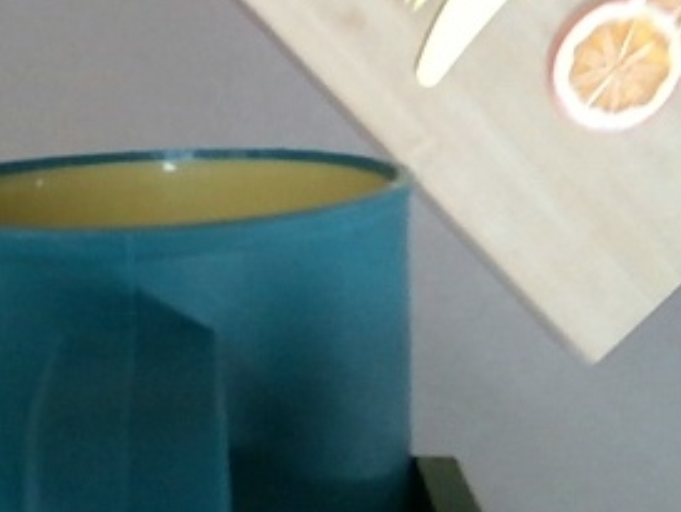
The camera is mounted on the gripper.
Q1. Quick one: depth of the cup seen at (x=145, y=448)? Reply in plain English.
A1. I'd say 9.8 cm.

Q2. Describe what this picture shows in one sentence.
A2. A blue-green cup with a yellowish inside is seen close up on a grey surface, with a pale board bearing an orange citrus slice design and a pale knife-like shape behind it.

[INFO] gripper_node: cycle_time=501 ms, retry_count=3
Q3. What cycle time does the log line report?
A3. The log line reports a cycle time of 501 ms.

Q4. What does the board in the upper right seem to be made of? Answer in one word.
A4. Wood

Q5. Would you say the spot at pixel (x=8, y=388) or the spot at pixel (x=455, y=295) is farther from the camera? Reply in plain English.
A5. Farther: the spot at pixel (x=455, y=295)

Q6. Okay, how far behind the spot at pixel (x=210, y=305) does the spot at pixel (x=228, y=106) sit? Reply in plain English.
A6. Looks like 31.1 cm.

